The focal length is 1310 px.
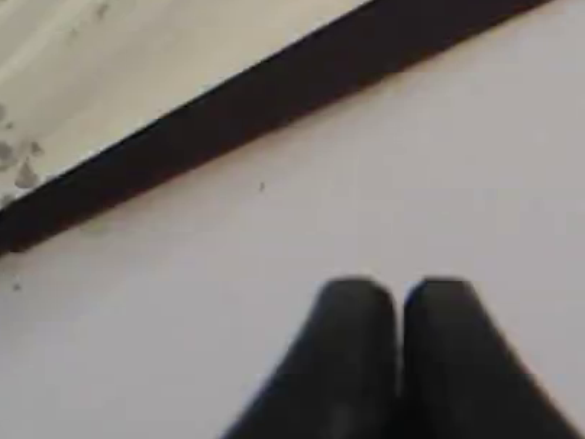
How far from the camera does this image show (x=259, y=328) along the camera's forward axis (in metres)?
0.377

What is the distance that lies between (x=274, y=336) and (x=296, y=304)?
11mm

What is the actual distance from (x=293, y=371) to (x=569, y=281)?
0.960 ft

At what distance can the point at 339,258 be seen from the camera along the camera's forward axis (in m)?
0.382

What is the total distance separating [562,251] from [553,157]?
1.13 inches

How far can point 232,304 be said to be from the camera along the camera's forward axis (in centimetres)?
37.9

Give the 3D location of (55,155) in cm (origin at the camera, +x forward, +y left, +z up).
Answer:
(37.2, 6.5, 1.8)

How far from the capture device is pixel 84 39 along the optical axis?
0.385 metres

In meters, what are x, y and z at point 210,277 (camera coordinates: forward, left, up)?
(0.381, 0.023, -0.016)

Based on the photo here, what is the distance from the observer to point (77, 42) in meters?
0.385

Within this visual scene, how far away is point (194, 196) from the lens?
388mm

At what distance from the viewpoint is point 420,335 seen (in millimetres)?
104

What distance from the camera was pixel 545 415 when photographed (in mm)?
91

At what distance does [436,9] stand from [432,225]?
0.219ft

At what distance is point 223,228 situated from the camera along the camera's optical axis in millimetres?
385

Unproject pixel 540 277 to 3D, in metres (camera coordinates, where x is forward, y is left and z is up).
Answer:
(0.380, -0.072, -0.017)
